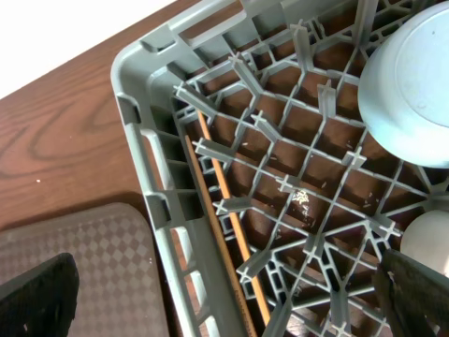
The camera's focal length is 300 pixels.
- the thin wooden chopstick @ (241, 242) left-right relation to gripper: right
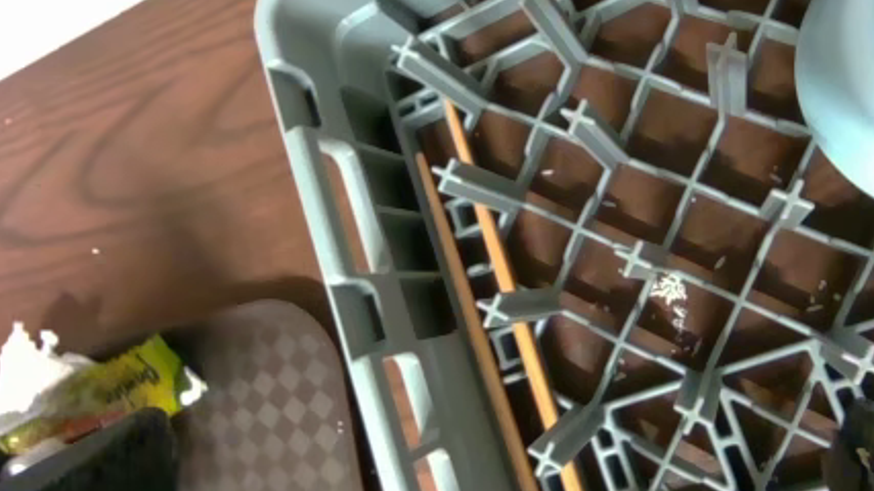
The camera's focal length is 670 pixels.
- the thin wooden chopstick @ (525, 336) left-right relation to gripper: right
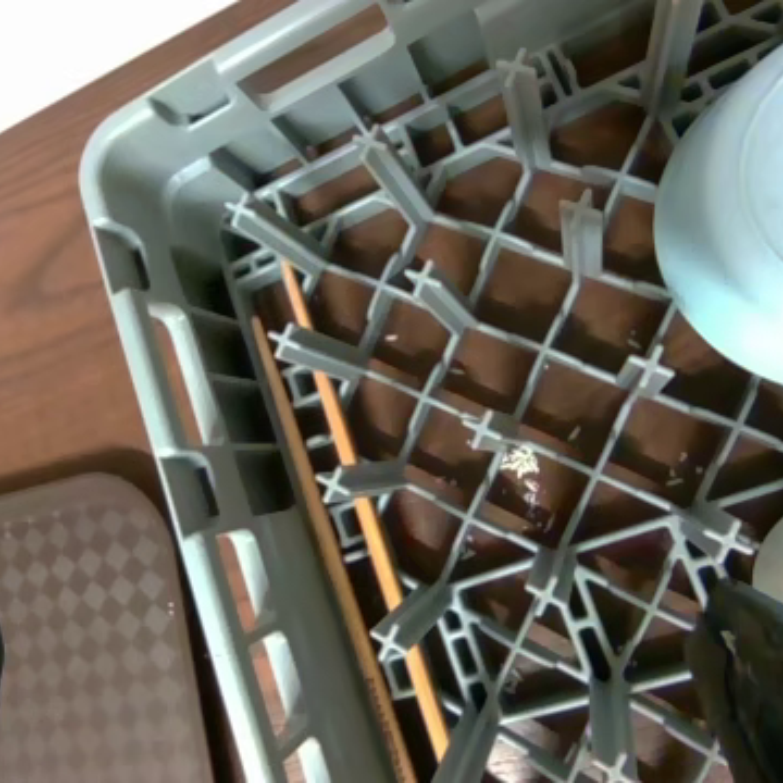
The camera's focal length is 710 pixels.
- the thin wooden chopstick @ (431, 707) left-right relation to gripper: right
